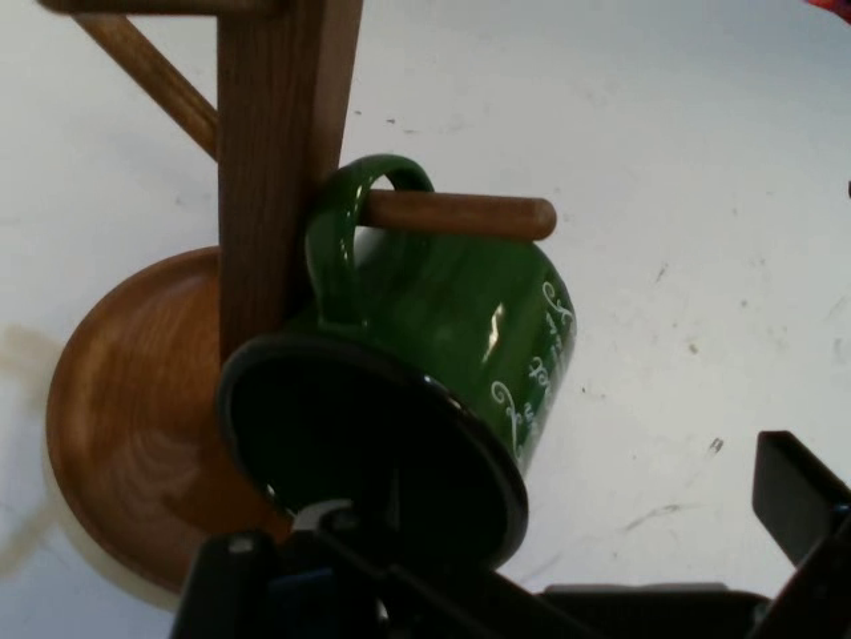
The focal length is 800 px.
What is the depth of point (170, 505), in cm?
29.0
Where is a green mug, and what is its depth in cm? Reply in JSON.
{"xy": [415, 378], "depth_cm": 18.7}
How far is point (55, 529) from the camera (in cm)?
28.7
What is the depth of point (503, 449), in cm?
19.0
